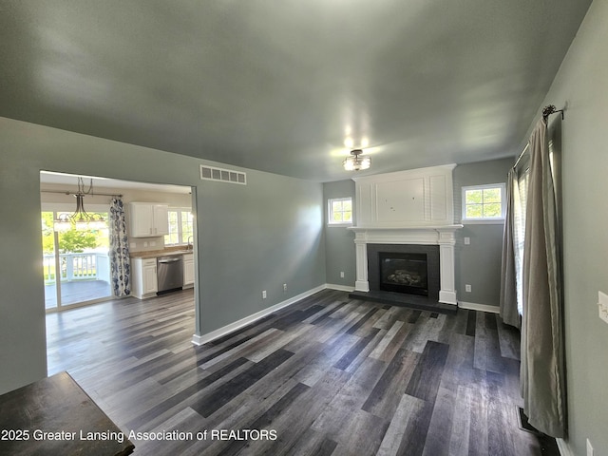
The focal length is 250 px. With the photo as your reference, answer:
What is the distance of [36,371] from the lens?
6.94 feet

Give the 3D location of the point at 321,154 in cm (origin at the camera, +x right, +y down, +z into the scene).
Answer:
(23, -98, 338)

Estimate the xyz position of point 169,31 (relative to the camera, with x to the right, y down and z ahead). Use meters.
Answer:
(-0.63, -0.92, 1.19)

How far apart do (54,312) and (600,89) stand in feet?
24.2

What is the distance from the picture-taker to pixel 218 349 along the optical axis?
3.23 meters

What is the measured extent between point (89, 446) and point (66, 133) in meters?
2.58

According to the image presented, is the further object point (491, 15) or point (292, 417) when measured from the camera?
point (292, 417)

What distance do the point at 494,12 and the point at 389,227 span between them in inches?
160

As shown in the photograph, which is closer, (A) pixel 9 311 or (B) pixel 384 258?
(A) pixel 9 311

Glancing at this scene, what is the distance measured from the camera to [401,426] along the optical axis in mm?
1949

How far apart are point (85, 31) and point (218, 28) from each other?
62 centimetres

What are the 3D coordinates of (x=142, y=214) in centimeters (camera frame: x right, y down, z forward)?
(-379, -32, 596)

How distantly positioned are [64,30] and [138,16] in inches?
15.1

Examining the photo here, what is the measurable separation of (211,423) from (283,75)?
262 cm

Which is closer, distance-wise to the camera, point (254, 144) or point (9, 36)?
point (9, 36)

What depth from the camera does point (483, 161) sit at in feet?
13.7

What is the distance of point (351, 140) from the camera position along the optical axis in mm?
2816

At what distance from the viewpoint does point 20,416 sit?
99 centimetres

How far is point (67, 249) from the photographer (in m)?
5.57

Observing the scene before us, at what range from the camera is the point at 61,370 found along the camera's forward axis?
9.22 feet

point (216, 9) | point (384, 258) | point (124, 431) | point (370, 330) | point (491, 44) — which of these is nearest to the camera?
point (216, 9)

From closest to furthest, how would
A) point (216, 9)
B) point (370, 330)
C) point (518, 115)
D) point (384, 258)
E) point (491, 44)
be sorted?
1. point (216, 9)
2. point (491, 44)
3. point (518, 115)
4. point (370, 330)
5. point (384, 258)

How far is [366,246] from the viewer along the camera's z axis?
534 cm
